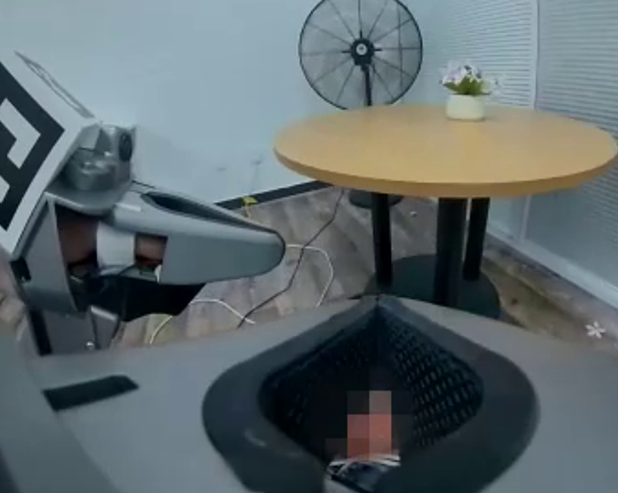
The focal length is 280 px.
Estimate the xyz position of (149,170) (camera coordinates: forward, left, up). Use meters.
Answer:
(1.878, 1.160, 0.473)

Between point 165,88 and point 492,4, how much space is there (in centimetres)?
202.5

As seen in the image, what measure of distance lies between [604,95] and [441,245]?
824 millimetres

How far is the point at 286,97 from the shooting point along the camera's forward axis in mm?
1792

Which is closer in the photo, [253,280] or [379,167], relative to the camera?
[379,167]

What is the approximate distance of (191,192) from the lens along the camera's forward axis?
203.0 centimetres

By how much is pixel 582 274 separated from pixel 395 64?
159.2 cm

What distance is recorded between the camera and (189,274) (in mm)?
140

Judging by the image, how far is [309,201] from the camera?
82.47 inches

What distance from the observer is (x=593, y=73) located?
0.49 metres

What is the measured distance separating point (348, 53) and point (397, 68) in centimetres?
33.6

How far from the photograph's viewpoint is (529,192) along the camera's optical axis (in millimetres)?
314

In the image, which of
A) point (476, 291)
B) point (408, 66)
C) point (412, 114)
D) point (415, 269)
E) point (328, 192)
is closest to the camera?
point (412, 114)

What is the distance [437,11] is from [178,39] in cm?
168.1

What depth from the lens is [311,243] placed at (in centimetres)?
163.9

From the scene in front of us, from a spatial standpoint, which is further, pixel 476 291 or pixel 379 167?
pixel 476 291

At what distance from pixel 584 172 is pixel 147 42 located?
225.9cm

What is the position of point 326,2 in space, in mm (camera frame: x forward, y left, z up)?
(1208, -25, 1401)

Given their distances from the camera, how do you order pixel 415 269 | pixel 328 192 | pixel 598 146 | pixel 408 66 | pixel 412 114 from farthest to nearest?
pixel 328 192 > pixel 408 66 > pixel 415 269 > pixel 412 114 > pixel 598 146

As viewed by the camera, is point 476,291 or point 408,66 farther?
point 408,66

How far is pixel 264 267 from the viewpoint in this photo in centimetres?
16.3

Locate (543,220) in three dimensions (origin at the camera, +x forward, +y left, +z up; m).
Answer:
(1.009, -1.088, 0.058)

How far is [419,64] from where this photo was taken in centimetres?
135.6
